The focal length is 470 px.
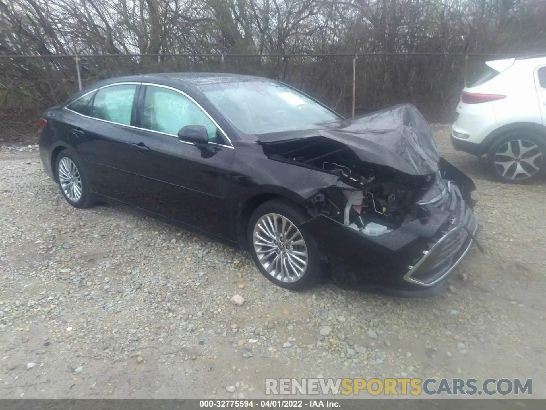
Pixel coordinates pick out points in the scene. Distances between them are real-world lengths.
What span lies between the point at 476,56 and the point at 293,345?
1066 centimetres

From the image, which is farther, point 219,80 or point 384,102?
point 384,102

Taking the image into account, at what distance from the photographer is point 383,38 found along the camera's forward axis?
39.1ft

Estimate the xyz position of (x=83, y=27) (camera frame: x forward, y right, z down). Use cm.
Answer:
(1135, -458, -428)

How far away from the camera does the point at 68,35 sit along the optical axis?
11.2 metres

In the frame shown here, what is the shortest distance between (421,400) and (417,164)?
1657mm

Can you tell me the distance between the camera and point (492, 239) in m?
4.68

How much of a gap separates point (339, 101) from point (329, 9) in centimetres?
270

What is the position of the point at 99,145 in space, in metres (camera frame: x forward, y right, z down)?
(5.00, -1.84, -0.63)

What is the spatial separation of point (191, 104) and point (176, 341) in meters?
2.14

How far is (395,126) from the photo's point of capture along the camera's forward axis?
3928 mm

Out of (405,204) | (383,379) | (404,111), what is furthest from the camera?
(404,111)

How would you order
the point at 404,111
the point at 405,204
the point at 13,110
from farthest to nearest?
1. the point at 13,110
2. the point at 404,111
3. the point at 405,204

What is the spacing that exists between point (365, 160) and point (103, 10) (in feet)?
35.3

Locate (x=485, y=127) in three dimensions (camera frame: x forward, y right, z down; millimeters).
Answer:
(6461, 2922, -1063)

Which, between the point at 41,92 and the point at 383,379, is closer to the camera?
the point at 383,379

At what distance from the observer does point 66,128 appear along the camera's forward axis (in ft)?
17.9

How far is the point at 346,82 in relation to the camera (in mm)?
11484

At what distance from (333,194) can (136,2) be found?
1062cm

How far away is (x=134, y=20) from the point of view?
11789mm

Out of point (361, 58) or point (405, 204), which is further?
point (361, 58)

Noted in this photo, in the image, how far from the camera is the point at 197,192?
4.19 m

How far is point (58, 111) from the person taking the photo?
574cm
